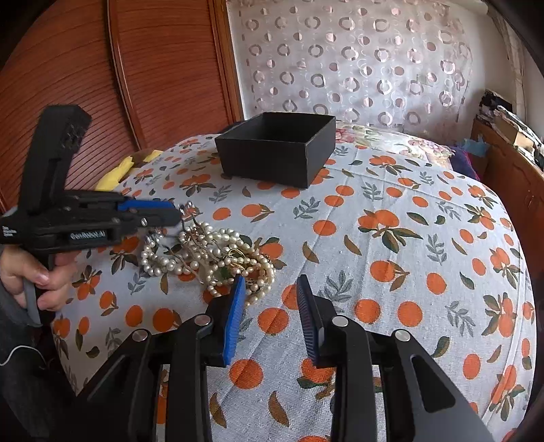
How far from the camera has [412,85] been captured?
1222 millimetres

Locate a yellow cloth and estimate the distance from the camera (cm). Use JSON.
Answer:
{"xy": [119, 170], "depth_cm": 49.8}

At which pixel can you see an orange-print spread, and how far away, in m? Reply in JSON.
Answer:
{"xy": [391, 238], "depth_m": 0.171}

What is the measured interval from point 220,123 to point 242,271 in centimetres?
133.2

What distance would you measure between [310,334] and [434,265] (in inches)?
5.62

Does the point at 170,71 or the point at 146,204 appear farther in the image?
the point at 170,71

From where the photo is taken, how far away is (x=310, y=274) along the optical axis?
158mm

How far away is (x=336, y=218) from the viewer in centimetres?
19.8

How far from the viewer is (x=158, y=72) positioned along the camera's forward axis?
0.689 metres

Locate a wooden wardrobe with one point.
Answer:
(102, 85)

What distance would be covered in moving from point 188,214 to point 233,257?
0.325 ft

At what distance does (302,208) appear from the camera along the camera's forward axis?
0.215 m

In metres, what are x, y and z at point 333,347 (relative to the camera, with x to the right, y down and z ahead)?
(0.024, 0.045, 0.068)

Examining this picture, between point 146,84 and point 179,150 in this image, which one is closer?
point 179,150

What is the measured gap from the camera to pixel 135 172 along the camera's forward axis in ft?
1.230

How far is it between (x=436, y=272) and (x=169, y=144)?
1.140 meters

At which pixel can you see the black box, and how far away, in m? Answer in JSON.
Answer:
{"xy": [277, 150], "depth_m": 0.217}

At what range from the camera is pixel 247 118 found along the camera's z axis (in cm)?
223.3

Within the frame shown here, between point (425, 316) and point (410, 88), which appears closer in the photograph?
point (425, 316)

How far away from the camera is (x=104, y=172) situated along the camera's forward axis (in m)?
0.674

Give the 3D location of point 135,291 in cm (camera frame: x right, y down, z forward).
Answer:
(-12.8, 5.8, 16.2)
